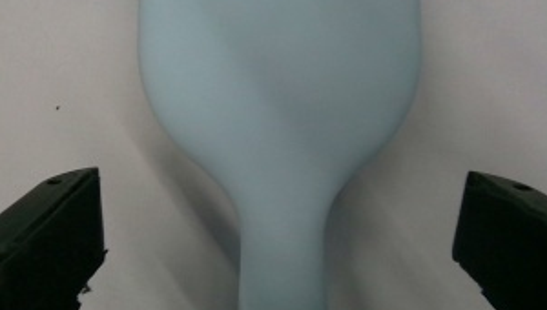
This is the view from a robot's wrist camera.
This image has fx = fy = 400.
> Is point [46, 10] or the handle at [281, 301] the nearer one?
handle at [281, 301]
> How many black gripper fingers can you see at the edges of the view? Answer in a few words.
Two black fingers.
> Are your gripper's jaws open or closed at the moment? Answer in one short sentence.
Your gripper's jaws are open.
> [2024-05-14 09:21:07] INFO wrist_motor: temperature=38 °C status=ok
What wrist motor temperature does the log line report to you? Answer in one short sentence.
The log line reports a wrist motor temperature of 38 °C.
> Compare the depth of point [179, 57] and point [86, 139]; which is closer to the camera?
point [179, 57]
> How far does the camera sit from point [321, 258] in cm? Digits only.
10.1
> Straight-line distance, the handle at [281, 301] to point [72, 20] in cm? Digits only.
11.6
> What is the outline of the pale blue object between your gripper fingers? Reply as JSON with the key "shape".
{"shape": "wide paddle narrowing to a slim straight neck"}
